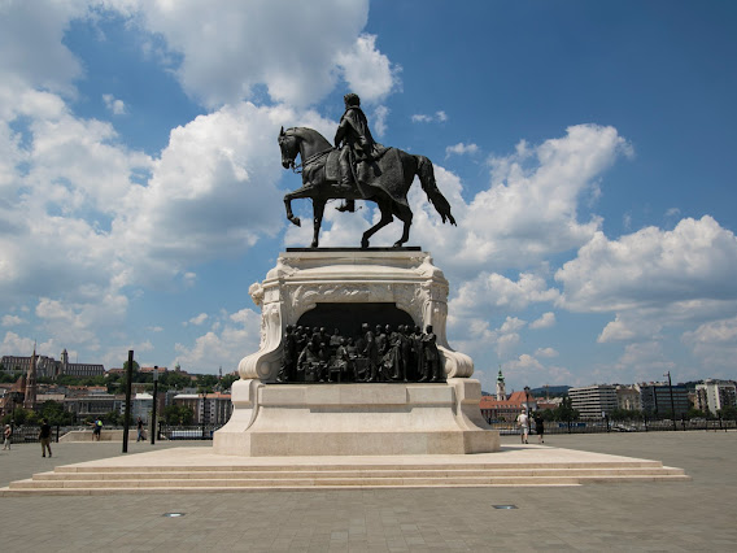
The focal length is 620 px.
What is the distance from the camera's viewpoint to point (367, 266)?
1691 cm

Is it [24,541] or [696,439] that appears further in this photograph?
[696,439]

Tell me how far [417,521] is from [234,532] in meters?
2.31

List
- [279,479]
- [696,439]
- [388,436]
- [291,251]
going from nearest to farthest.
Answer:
[279,479]
[388,436]
[291,251]
[696,439]

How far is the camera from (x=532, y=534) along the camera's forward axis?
7157 mm

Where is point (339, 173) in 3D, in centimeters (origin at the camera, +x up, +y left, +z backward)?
(301, 86, -1790)

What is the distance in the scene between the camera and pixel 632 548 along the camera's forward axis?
6.46 m

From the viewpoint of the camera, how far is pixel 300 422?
14765 mm

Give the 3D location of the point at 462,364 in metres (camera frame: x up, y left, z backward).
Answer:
(-2.20, -2.35, -15.50)

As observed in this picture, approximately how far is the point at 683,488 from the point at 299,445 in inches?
306

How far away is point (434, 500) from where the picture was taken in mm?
9556

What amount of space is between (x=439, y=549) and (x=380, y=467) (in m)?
5.06

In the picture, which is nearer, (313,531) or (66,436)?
(313,531)

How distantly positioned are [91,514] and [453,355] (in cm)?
948

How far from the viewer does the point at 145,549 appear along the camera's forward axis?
259 inches

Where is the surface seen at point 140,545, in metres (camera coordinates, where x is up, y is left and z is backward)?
(-2.99, 2.53, -6.76)

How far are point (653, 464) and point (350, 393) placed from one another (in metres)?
6.64

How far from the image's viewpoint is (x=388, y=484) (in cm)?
1093

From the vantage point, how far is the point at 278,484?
11.0 metres

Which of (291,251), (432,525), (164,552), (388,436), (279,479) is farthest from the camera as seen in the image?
(291,251)

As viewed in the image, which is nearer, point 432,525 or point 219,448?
point 432,525

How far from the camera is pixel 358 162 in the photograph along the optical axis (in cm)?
1787

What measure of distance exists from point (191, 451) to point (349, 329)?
597 cm
